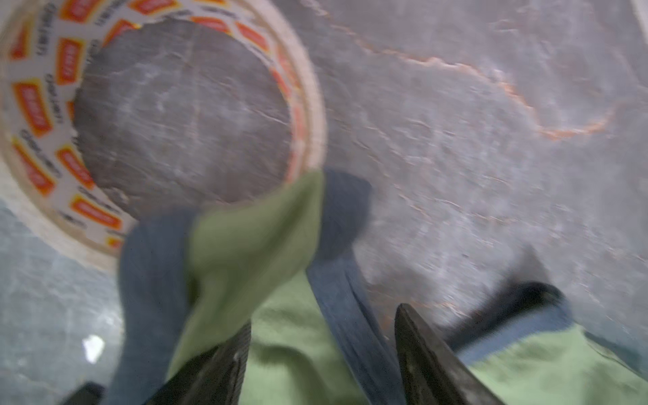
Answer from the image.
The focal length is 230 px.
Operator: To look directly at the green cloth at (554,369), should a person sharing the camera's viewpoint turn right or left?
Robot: right
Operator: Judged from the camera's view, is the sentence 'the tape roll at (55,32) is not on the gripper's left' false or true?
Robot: false
